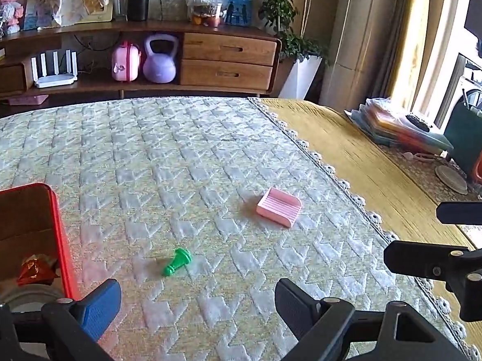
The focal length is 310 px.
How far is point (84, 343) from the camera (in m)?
0.067
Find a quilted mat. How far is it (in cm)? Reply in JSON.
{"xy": [161, 166], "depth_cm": 36.7}
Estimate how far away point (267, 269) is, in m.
0.263
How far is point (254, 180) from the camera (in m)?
0.365
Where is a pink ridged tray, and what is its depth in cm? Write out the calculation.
Pixel: (279, 207)
Endpoints: (259, 198), (298, 215)
Size in the image = sqrt((298 - 259)**2 + (215 - 198)**2) = 43 px
True size ~ 4.6 cm
Depth = focal length * true size / size in the image = 310 * 4.6 / 43 = 33.2 cm
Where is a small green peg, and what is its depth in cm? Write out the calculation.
Pixel: (177, 260)
Endpoints: (172, 274), (186, 249)
Size in the image = sqrt((186 - 172)**2 + (274 - 249)**2) = 29 px
True size ~ 2.4 cm
Depth = focal length * true size / size in the image = 310 * 2.4 / 29 = 25.7 cm
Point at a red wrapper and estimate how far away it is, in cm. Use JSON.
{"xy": [35, 270], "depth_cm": 20.0}
